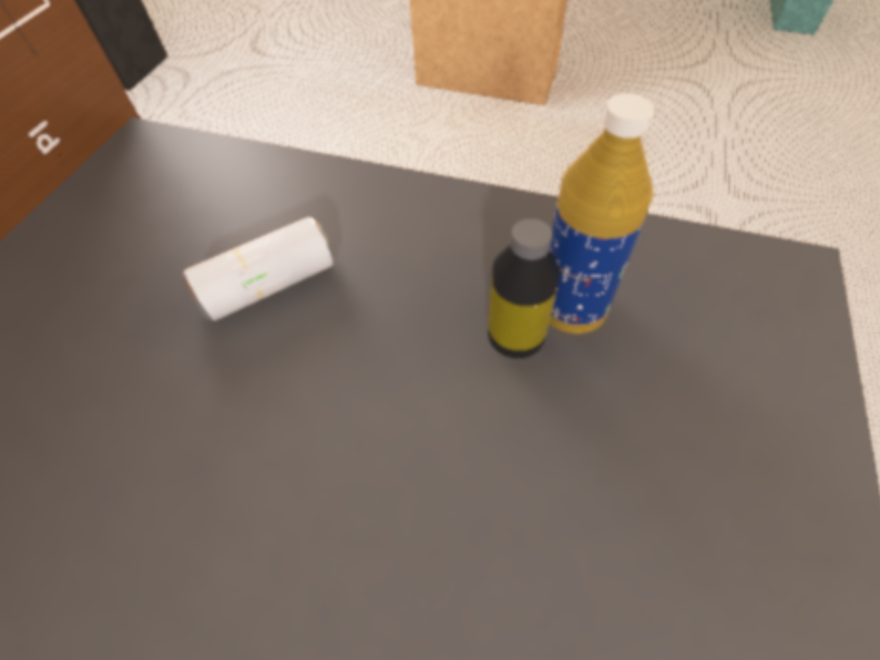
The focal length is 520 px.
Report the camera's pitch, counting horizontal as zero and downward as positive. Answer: 55 deg.
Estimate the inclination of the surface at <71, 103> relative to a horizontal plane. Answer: 90 deg.
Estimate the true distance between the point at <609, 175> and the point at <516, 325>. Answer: 14.1 cm.
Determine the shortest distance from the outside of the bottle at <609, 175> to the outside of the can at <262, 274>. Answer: 20.9 cm.
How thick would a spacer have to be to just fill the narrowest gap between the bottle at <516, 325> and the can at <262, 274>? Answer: 16.9 cm.
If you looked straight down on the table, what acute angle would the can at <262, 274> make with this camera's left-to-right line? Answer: 33 deg.
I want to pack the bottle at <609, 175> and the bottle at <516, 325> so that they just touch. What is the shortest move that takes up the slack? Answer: 0.6 cm.
